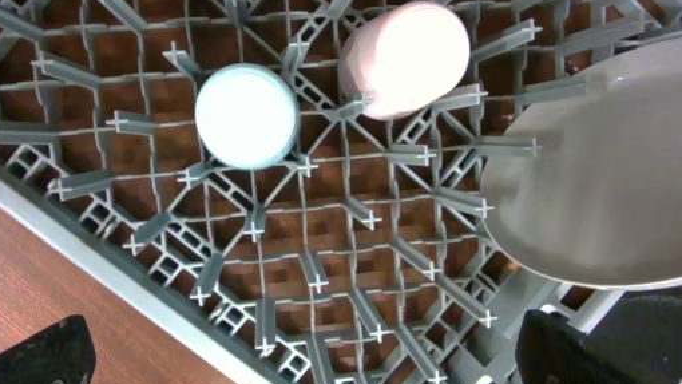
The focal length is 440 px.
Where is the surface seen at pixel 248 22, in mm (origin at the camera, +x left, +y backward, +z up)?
(72, -329, 132)

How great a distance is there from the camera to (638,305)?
0.42m

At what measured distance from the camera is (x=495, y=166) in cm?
35.8

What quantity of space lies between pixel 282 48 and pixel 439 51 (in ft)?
0.44

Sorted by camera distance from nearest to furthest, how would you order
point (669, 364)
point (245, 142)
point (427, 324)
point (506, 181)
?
point (245, 142), point (506, 181), point (427, 324), point (669, 364)

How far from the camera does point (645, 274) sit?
231 mm

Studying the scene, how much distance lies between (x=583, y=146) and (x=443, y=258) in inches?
5.35

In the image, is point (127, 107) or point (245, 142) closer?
point (245, 142)

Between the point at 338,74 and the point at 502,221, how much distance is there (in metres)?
0.16

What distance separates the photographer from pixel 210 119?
0.24 meters

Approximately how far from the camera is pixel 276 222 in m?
0.36

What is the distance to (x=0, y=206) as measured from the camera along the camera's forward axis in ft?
0.97

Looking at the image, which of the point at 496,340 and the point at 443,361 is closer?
the point at 496,340

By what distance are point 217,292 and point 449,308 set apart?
198mm

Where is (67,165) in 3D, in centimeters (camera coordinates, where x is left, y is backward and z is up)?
(21.4, -32.2, 2.1)

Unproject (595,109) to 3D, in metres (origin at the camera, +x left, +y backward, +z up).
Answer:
(-0.190, -0.338, 0.062)

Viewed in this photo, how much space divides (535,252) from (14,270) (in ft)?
1.28

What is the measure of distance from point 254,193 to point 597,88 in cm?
27.3

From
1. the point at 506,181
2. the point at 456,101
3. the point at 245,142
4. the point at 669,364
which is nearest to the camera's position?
the point at 245,142

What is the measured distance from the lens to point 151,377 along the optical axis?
0.36 meters

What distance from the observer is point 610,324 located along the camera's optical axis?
1.384 ft

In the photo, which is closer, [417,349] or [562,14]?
[417,349]

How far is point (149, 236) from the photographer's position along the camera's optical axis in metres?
0.31
